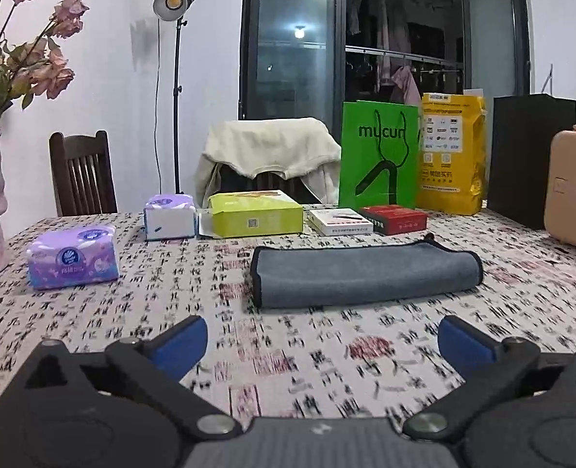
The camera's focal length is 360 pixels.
Between the surface at (x=199, y=175) and the surface at (x=108, y=388), the one closer to the camera is the surface at (x=108, y=388).
Seen from the camera, of the surface at (x=476, y=221) and the surface at (x=339, y=60) the further one is the surface at (x=339, y=60).
The surface at (x=486, y=317) lies at roughly 0.361 m from the camera.
The depth at the surface at (x=493, y=185) is 0.903 m.
